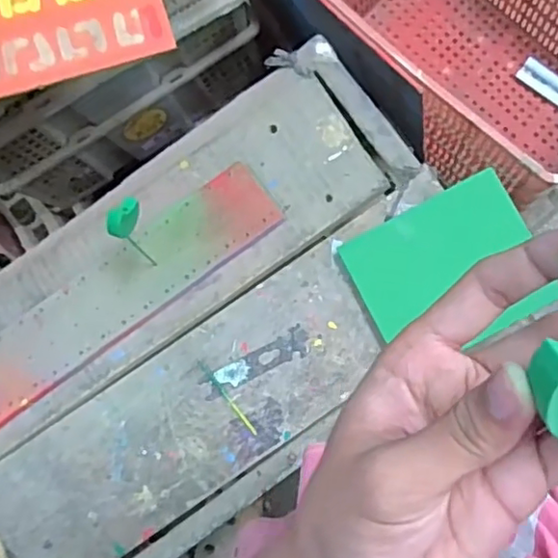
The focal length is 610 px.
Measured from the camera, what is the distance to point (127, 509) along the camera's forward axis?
751 millimetres

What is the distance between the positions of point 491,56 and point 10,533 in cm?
131.6

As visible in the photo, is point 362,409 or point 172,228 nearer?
point 362,409

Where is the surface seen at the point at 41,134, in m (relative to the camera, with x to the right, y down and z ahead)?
(-0.325, -0.205, 0.960)

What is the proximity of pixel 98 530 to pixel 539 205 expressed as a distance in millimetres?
1105

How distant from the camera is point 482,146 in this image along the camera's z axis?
1.078m

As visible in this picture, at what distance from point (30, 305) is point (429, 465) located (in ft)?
2.335

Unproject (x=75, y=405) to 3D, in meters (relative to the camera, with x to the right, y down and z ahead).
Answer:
(-0.231, 0.151, 0.778)

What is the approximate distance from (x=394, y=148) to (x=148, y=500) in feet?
1.695

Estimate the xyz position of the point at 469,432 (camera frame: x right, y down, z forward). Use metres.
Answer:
(0.055, 0.044, 0.166)

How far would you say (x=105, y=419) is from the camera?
2.529ft

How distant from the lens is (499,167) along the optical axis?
3.496 feet

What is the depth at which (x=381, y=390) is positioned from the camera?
0.668 feet

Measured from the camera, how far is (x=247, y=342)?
748 mm

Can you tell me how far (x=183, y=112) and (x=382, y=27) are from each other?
1.950 feet

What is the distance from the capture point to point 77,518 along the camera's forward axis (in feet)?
2.502

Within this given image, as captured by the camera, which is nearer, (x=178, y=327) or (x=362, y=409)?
(x=362, y=409)

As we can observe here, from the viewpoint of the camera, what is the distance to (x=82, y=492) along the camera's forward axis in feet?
2.512

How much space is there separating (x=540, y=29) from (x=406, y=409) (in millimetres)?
1420

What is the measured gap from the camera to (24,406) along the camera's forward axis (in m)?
0.780
